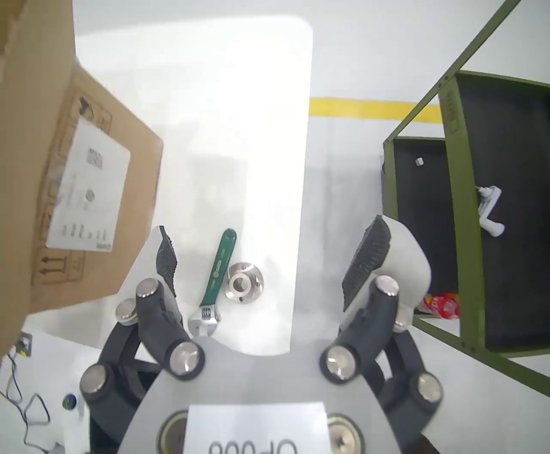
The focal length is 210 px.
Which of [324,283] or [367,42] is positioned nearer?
[324,283]

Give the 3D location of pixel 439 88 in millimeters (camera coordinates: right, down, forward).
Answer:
(455, -340, 518)

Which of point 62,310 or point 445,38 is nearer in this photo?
point 62,310

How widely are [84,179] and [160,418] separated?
0.804 ft

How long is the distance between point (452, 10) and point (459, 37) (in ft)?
0.727

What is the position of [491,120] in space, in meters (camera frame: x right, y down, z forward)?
(0.562, -0.241, 0.474)

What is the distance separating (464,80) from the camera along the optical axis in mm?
477

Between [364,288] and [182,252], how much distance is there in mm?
280

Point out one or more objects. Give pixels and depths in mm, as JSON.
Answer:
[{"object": "green metal rack", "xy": [464, 216], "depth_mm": 431}, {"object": "round metal flange", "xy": [245, 283], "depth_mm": 288}, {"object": "green-handled wrench", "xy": [218, 275], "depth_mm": 286}]

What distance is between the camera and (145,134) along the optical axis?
11.71 inches

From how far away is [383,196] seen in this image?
91.3cm

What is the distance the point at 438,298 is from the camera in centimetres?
59.5

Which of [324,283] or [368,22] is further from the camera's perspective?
[368,22]

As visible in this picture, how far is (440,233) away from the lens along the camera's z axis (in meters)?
0.740

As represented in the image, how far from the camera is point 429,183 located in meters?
0.784

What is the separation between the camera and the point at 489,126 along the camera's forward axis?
18.61 inches

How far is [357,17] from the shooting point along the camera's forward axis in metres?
1.086

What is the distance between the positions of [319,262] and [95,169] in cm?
81.4
